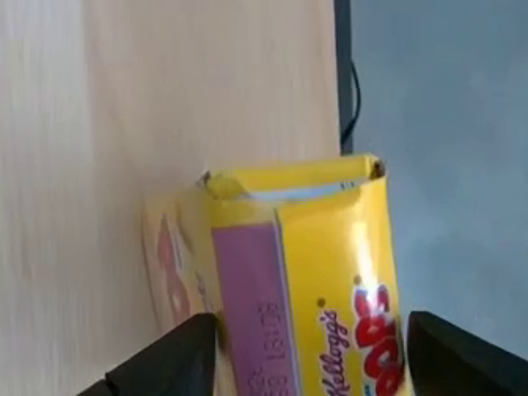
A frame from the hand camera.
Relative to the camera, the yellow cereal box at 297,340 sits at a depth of 9.8 cm.
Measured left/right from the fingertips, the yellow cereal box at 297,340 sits 0.5 cm left.
